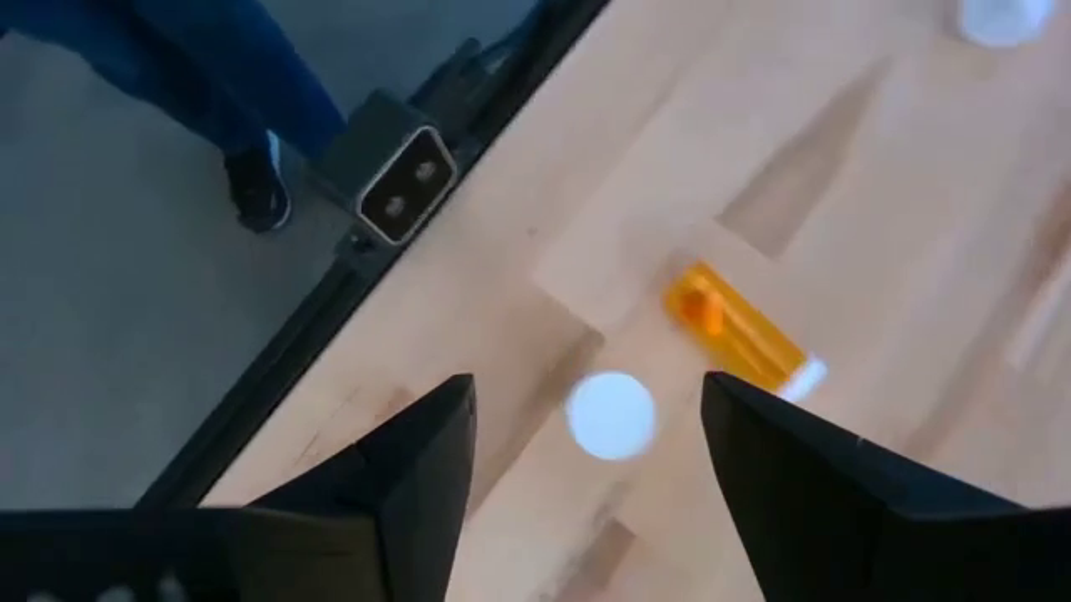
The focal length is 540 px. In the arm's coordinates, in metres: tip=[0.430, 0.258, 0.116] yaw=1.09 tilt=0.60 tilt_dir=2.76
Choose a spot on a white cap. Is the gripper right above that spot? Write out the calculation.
White cap: at (611, 410)
Where the gripper would land: (593, 406)
Offset right in the picture ≈ 0.005 m
Offset up in the picture ≈ -0.002 m
Picture right, in the arm's axes = (cos(yaw), sin(yaw)) = (cos(1.09), sin(1.09)) = (0.462, 0.887)
Picture up, in the arm's axes = (-sin(yaw), cos(yaw)) = (-0.887, 0.462)
Move = offset right × picture right + offset up × picture up = 0.005 × (0.462, 0.887) + (-0.002) × (-0.887, 0.462) = (0.004, 0.004) m
Target = tip + move = (0.430, 0.258) + (0.004, 0.004) = (0.434, 0.262) m
Length of the move = √(0.004² + 0.004²) = 0.006 m
Lined up (within 0.02 m)? 0.006 < 0.02, so yes
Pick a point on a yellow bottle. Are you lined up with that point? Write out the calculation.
Yellow bottle: at (757, 353)
Where the gripper would land: (593, 406)
Offset right in the picture ≈ 0.063 m
Offset up in the picture ≈ 0.022 m
Picture right, in the arm's axes = (cos(yaw), sin(yaw)) = (cos(1.09), sin(1.09)) = (0.462, 0.887)
Picture up, in the arm's axes = (-sin(yaw), cos(yaw)) = (-0.887, 0.462)
Move = offset right × picture right + offset up × picture up = 0.063 × (0.462, 0.887) + 0.022 × (-0.887, 0.462) = (0.010, 0.066) m
Target = tip + move = (0.430, 0.258) + (0.010, 0.066) = (0.440, 0.324) m
Length of the move = √(0.010² + 0.066²) = 0.067 m
Lined up (within 0.02 m)? 0.067 ≥ 0.02, so no
